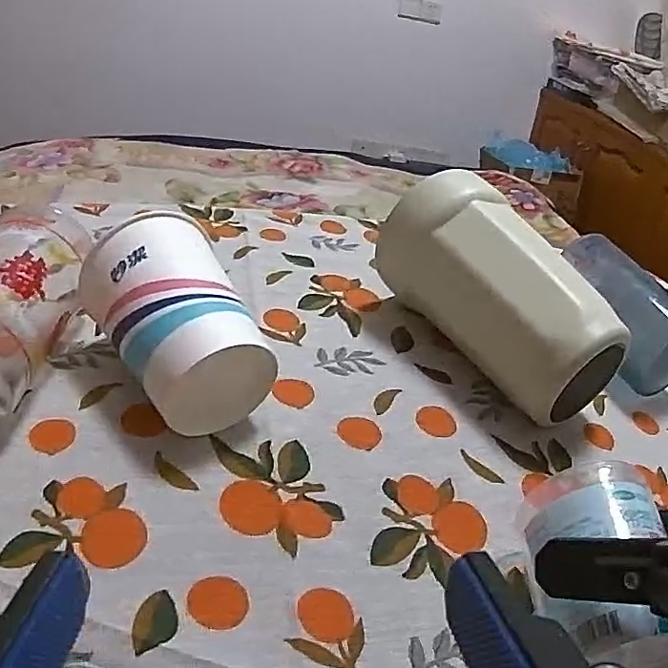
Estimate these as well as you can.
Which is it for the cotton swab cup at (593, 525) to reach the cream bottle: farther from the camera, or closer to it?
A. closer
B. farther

B. farther

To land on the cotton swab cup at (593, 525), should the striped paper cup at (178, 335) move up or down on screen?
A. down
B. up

A. down

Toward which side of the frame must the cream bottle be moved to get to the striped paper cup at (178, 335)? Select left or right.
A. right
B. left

B. left

